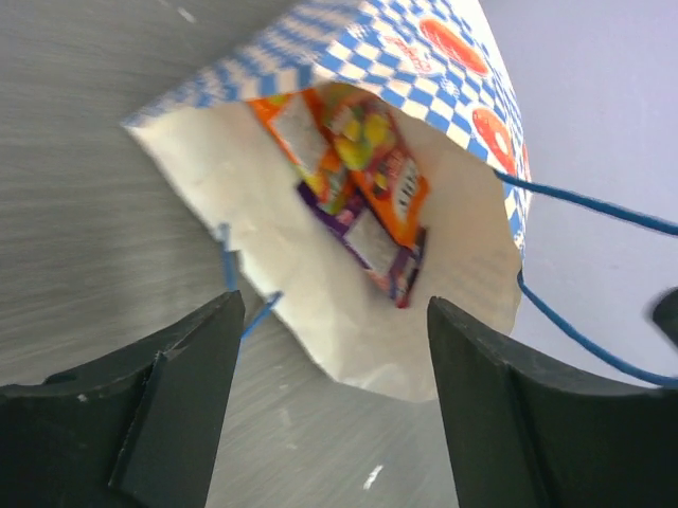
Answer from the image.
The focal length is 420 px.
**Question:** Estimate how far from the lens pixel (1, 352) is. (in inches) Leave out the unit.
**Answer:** 8.1

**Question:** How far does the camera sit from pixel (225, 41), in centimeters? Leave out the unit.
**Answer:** 34.4

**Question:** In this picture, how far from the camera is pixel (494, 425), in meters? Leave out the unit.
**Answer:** 0.087

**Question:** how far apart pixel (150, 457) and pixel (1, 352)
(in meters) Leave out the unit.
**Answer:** 0.185

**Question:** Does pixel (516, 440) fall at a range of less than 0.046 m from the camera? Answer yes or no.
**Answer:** No

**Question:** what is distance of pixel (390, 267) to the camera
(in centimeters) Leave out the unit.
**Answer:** 44.9

